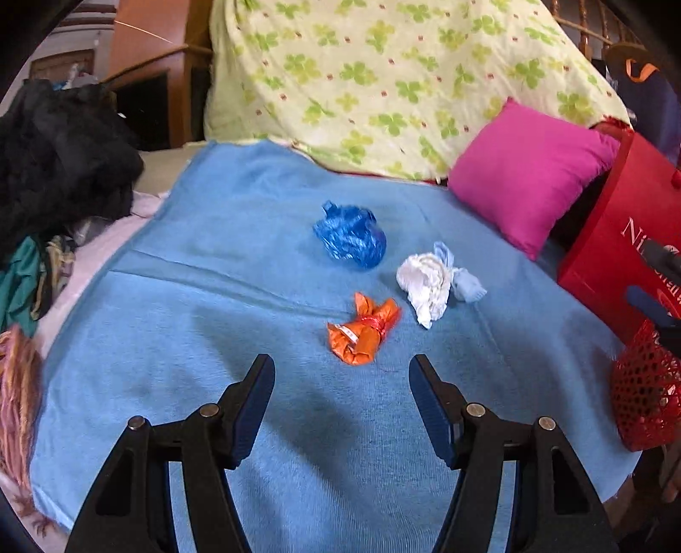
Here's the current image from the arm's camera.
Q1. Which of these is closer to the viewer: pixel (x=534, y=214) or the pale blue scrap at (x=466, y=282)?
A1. pale blue scrap at (x=466, y=282)

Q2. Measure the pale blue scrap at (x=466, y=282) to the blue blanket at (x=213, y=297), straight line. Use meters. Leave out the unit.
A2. 0.277

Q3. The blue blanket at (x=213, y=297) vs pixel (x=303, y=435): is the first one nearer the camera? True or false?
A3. false

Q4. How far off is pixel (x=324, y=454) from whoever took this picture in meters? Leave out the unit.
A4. 0.158

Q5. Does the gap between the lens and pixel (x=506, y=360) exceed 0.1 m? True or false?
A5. true

